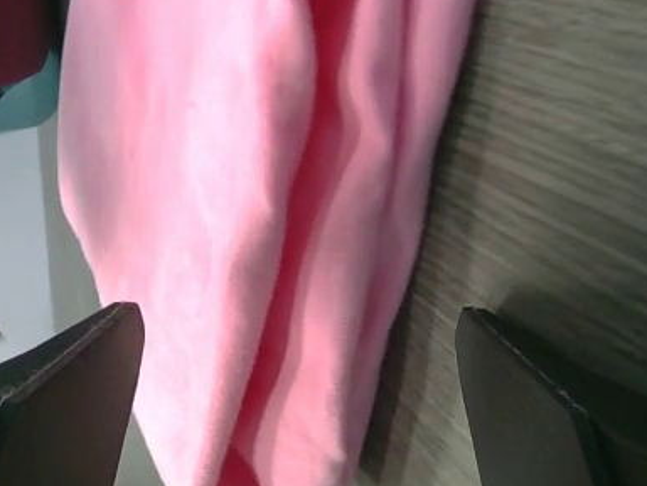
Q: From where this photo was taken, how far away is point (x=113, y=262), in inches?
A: 10.5 inches
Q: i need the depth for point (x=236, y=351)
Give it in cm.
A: 16.5 centimeters
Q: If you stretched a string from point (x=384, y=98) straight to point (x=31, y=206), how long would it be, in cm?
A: 74.9 centimeters
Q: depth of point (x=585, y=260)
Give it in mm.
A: 126 millimeters
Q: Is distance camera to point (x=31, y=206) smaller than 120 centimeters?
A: yep
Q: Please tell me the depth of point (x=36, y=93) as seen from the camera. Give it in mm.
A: 537 millimeters
